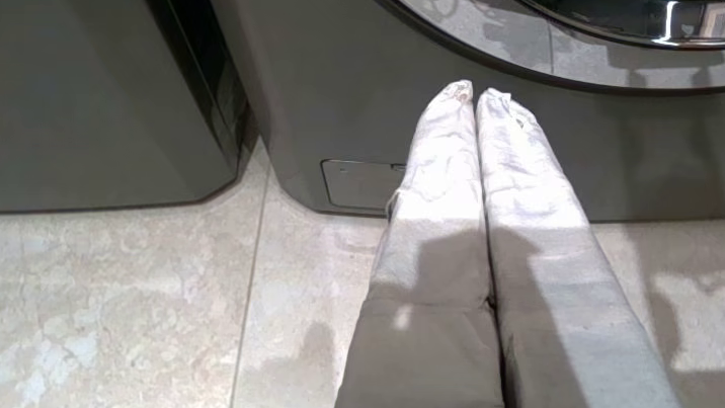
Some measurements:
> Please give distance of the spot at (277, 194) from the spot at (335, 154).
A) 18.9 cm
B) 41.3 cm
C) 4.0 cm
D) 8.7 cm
A
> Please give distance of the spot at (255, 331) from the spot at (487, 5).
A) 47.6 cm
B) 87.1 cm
A
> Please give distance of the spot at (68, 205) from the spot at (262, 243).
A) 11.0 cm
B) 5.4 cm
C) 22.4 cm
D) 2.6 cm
C
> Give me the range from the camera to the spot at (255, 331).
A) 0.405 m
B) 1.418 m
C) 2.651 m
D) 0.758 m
D
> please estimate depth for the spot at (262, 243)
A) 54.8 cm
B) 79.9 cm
B
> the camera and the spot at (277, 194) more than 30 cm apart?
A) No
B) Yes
B
